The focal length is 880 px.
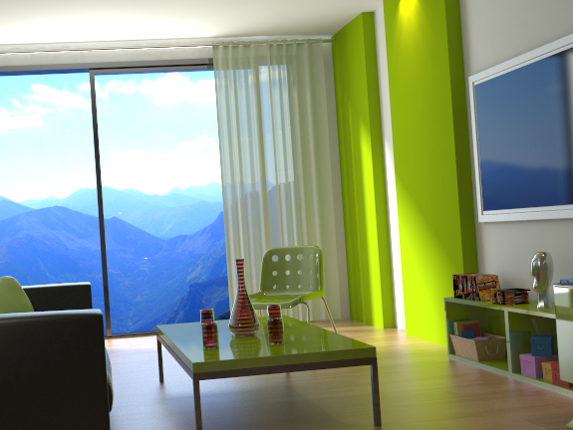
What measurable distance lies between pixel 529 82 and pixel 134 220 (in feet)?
31.8

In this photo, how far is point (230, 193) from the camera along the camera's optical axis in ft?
26.0

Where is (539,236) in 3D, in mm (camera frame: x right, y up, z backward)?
(1413, -121, -5132)

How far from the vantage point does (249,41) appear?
26.3 ft

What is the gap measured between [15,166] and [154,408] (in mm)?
9769

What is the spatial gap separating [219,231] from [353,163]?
6.43 metres

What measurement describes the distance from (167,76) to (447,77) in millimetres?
8799

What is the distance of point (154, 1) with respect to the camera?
6.53 metres

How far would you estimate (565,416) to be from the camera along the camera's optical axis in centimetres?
392

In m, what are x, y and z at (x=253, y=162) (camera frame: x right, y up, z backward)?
(-0.30, 0.47, -8.00)

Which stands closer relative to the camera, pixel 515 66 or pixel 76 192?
pixel 515 66

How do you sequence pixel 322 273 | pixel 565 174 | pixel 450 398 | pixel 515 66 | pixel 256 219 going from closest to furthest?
1. pixel 450 398
2. pixel 565 174
3. pixel 515 66
4. pixel 322 273
5. pixel 256 219

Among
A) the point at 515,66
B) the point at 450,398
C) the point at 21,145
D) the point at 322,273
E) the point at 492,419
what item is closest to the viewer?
the point at 492,419

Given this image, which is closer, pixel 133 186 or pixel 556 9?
pixel 556 9

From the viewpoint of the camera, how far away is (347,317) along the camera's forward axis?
326 inches

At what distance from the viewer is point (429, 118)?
626cm

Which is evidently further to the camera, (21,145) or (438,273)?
(21,145)

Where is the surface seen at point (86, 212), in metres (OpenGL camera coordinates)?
(-3.17, 0.04, -13.79)

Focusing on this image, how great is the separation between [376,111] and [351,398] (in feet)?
11.3

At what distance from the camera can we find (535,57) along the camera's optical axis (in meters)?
5.00

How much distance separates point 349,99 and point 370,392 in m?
3.80

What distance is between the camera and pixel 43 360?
10.3 ft

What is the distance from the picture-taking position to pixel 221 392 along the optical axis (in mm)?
4876
